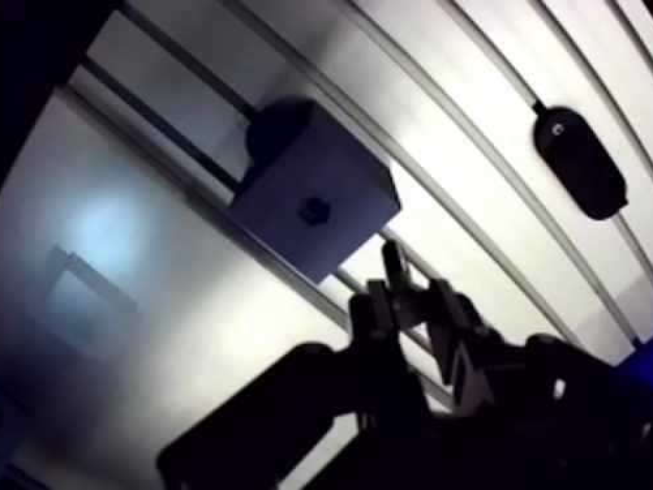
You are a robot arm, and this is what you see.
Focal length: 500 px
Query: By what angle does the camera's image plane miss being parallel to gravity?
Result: about 64°
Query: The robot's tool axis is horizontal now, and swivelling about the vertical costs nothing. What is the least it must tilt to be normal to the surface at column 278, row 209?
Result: about 89°
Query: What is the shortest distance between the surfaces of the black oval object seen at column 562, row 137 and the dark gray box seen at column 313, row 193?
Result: about 11.2 cm
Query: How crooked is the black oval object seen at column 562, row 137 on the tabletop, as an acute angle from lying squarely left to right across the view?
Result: about 44°
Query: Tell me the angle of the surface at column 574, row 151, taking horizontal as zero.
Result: about 12°
